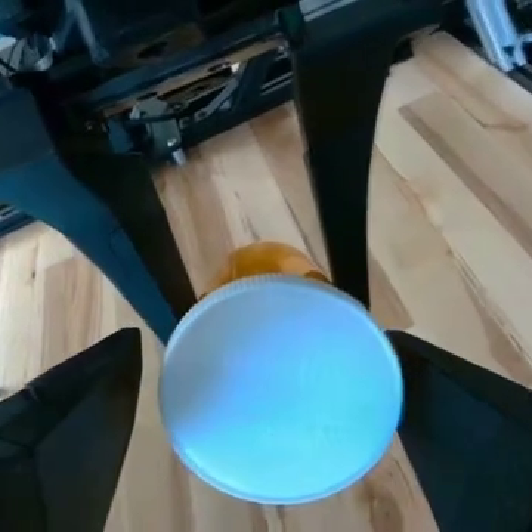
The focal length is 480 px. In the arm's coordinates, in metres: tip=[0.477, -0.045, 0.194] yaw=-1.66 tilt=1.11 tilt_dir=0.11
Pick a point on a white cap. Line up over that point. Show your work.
White cap: pixel (280, 387)
Going straight down, the gripper lands: below the image
Gap right in the image ~ 0.005 m
Gap up in the image ~ -0.017 m (measured parallel to the ground, though from here the point appears above the landing spot)
Image right, in the arm's axes = (cos(yaw), sin(yaw)) = (cos(-1.66), sin(-1.66)) = (-0.089, -0.996)
Image up, in the arm's axes = (-sin(yaw), cos(yaw)) = (0.996, -0.089)
Move = gap right * image right + gap up * image up = 0.005 * (-0.089, -0.996) + (-0.017) * (0.996, -0.089) = (-0.017, -0.003) m
Goal = tip + move = (0.477, -0.045) + (-0.017, -0.003) = (0.460, -0.048) m
Distance to move = sqrt((-0.017)**2 + (-0.003)**2) = 0.017 m
Lined up to begin with (within 0.02 m)? 0.017 < 0.02, so yes
